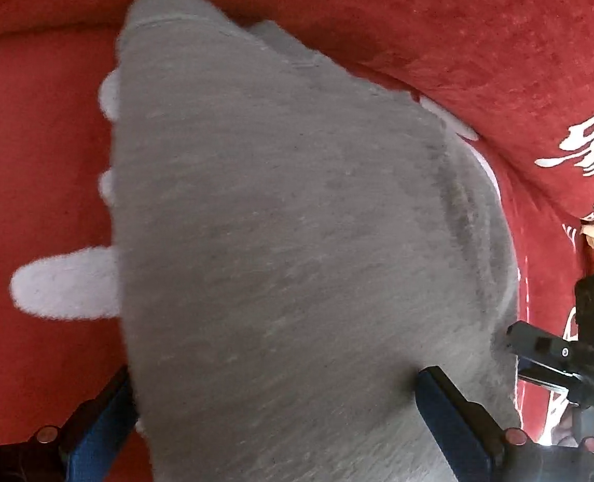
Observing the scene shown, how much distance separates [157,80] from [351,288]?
0.339 feet

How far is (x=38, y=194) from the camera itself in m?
0.105

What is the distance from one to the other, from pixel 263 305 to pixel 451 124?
10.57 inches

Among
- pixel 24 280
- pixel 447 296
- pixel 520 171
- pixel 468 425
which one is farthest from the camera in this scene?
pixel 520 171

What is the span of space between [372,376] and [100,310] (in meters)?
0.110

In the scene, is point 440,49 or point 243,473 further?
point 440,49

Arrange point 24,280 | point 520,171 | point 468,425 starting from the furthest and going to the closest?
point 520,171
point 24,280
point 468,425

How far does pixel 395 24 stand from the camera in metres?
0.135

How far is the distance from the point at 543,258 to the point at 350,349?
439mm

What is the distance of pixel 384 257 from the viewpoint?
12.1 centimetres

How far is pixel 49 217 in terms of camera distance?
107mm

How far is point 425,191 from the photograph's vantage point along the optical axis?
0.477 feet

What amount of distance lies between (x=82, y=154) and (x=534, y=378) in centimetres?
34.1

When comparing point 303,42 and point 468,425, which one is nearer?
point 468,425

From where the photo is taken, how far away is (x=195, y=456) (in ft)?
0.249

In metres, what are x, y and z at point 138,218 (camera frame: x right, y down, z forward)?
(-0.050, -0.008, 0.092)

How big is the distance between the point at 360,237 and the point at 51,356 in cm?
13.6

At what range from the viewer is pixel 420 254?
0.132m

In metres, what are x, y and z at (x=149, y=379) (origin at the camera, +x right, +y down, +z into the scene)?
(-0.043, 0.040, 0.081)

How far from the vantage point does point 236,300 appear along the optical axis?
0.095 meters

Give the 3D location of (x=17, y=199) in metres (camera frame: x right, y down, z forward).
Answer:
(-0.121, -0.022, 0.100)

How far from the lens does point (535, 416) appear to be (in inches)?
14.28
